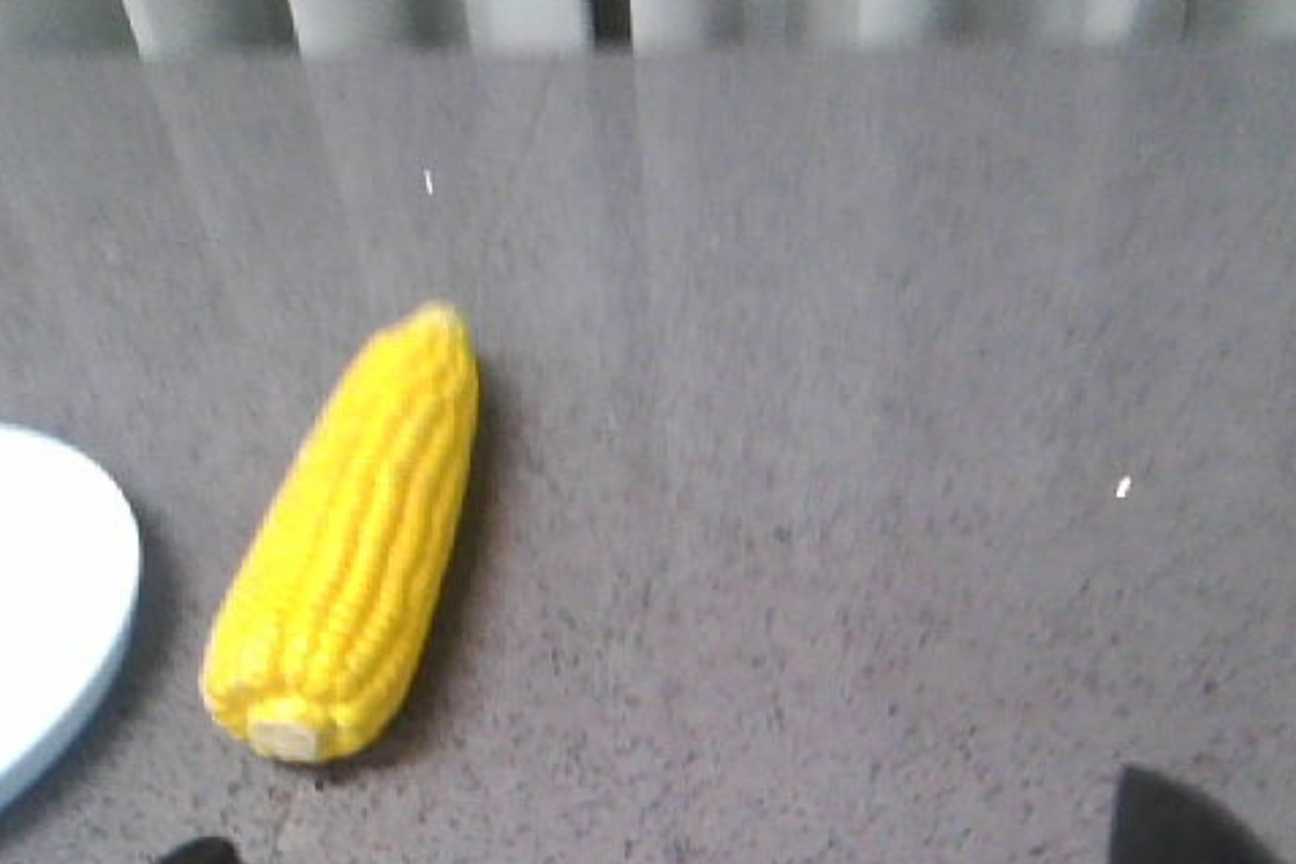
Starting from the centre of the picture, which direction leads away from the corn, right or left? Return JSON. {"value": "right"}
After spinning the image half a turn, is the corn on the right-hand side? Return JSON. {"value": "yes"}
